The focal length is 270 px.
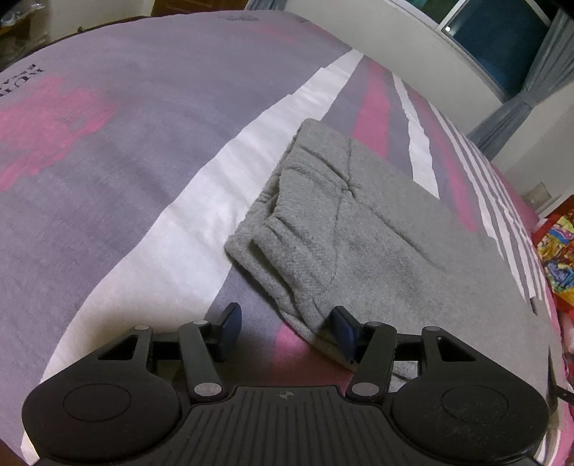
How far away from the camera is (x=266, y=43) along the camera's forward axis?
0.362 m

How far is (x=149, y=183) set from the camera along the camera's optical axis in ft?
0.443

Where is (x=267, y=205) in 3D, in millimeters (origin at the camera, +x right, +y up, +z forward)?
(-12, 24, 163)

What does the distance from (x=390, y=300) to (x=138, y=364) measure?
5.71 inches

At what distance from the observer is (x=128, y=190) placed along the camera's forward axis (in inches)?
5.00

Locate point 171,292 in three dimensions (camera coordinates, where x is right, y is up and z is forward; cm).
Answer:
(-5.4, -2.2, 11.5)

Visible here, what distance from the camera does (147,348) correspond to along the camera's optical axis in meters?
0.074

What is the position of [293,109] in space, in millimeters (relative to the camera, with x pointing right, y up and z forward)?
(6, 140, 250)

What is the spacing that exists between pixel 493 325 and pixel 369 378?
25.4cm

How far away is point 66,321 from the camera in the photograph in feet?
0.272

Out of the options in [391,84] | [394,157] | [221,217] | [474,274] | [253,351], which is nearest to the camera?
[253,351]

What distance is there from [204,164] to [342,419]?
0.516 ft

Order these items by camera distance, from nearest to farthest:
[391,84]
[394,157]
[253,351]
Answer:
[253,351], [394,157], [391,84]

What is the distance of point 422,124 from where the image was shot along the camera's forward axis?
1.728ft

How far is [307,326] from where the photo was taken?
0.134 meters

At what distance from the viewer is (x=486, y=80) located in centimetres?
123.0

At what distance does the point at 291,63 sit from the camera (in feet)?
1.128

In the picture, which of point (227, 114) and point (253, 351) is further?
point (227, 114)

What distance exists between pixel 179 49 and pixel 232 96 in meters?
0.123

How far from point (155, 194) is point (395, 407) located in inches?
5.72

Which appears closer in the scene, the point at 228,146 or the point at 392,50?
the point at 228,146

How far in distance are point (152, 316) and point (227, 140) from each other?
0.133m
